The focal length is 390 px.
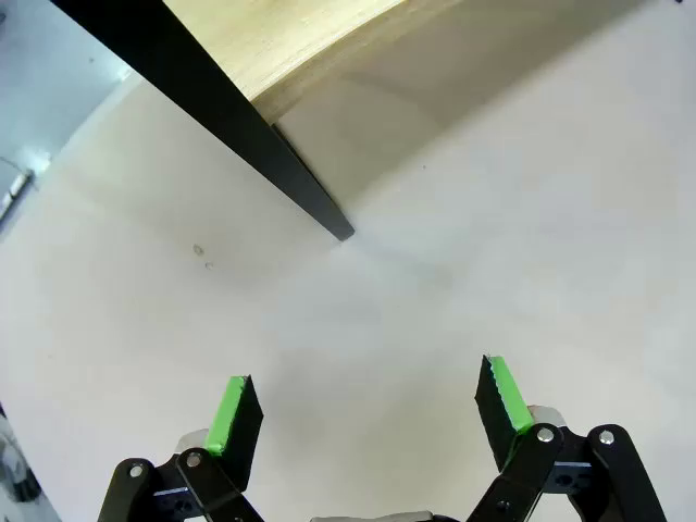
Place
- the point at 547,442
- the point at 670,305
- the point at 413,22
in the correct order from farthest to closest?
1. the point at 413,22
2. the point at 670,305
3. the point at 547,442

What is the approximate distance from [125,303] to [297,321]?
5.33 inches

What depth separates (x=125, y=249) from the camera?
266mm

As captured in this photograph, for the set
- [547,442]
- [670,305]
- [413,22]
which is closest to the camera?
[547,442]

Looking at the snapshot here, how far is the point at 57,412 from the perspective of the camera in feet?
0.863

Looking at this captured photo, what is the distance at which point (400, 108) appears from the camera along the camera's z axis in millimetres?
248

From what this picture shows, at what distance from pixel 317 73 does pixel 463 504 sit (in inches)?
12.22

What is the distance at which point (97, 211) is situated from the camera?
0.896 feet

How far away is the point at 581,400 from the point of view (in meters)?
0.213

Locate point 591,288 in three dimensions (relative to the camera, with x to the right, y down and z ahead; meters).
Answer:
(0.155, 0.014, 0.220)

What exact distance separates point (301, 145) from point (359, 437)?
0.634 ft

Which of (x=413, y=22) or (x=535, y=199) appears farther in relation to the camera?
(x=413, y=22)

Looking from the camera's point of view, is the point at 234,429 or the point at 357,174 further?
the point at 357,174

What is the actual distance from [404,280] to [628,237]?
15.8 centimetres

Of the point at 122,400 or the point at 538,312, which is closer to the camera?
the point at 538,312

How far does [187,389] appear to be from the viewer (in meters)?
0.248

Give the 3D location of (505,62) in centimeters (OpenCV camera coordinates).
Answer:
(11.2, -14.7, 24.2)

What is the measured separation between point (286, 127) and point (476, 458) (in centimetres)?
25.2

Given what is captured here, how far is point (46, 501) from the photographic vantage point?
258 millimetres

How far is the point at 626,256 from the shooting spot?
0.714ft

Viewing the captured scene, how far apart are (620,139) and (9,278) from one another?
21.26 inches

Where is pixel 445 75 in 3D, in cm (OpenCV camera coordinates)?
(6.7, -13.3, 24.6)

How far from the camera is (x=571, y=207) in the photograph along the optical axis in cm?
22.7
